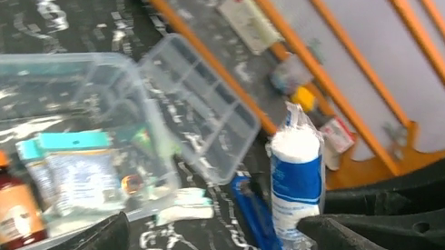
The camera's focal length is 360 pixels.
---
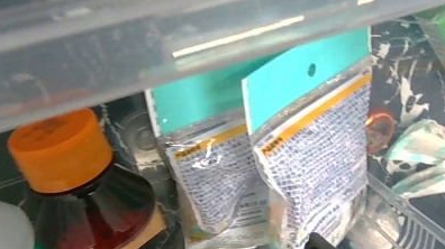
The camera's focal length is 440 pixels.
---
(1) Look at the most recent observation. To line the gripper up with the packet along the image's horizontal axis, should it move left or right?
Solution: right
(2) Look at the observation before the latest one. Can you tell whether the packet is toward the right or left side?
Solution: left
